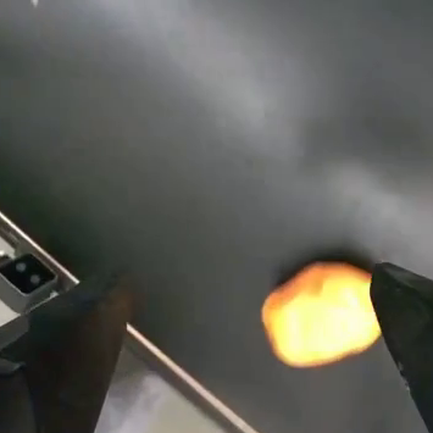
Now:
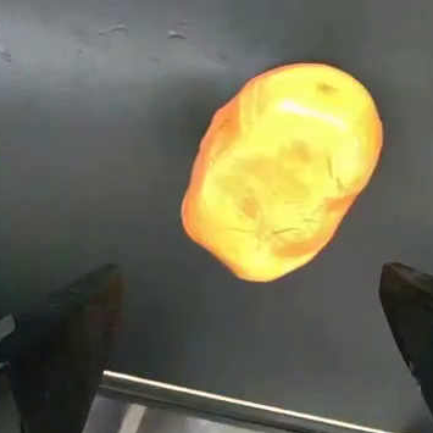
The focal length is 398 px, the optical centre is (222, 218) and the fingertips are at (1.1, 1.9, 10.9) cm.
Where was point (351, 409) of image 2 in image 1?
out of view
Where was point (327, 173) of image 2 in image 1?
[347, 334]
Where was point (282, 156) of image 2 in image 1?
[331, 316]
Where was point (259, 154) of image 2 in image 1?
[321, 309]
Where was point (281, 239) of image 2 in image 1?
[311, 349]
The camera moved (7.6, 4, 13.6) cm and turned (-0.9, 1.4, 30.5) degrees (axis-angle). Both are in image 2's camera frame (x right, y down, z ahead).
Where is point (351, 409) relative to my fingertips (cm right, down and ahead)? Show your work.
Match in image 1: out of view, so can't triangulate
Estimated depth ≈ 24.4 cm
Right of the camera = (x − centre x) × depth / focal length = (351 − 222) × 24.4 / 398 = 7.9 cm
Down from the camera = (y − centre y) × depth / focal length = (409 − 218) × 24.4 / 398 = 11.7 cm
From the fingertips = (right, down, depth) − fingertips = (7.9, 11.7, 24.4) − (1.1, 1.9, 10.9) = (6.8, 9.8, 13.5) cm
Between the fingers? no
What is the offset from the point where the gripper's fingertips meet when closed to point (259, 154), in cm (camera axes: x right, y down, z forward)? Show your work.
Match in image 1: (321, 309)
Lens distortion: small
With the camera's turn undone = (321, 309) rotated by (0.9, -1.4, -30.5) degrees = (341, 242)
Shift in y = 242 − 154 = 88 px
Pixels from centre = 242 − 218 = 24 px
Depth = (focal length × move down − pixels from centre × move ahead) / shift = (398 × 4 − 24 × 13.6) / 88 = (1592 − 326.4) / 88 = 1265.6 / 88 = 14.4 cm
Right of the camera = (x − centre x) × depth / focal length = (259 − 222) × 14.4 / 398 = 1.3 cm
Down from the camera = (y − centre y) × depth / focal length = (154 − 218) × 14.4 / 398 = -2.3 cm
From the fingertips = (right, down, depth) − fingertips = (1.3, -2.3, 14.4) − (1.1, 1.9, 10.9) = (0.2, -4.2, 3.5) cm
Between the fingers? no
